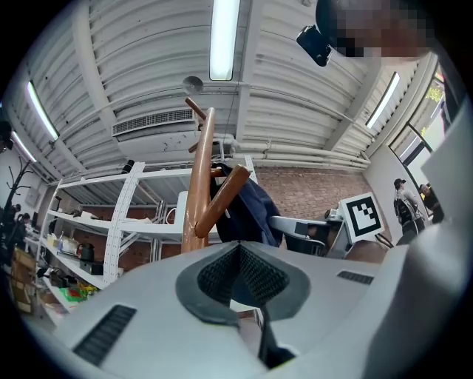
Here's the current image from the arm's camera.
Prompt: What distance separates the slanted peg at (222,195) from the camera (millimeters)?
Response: The camera is 108 mm from the slanted peg at (222,195).

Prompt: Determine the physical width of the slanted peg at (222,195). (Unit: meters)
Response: Probably around 0.02 m.

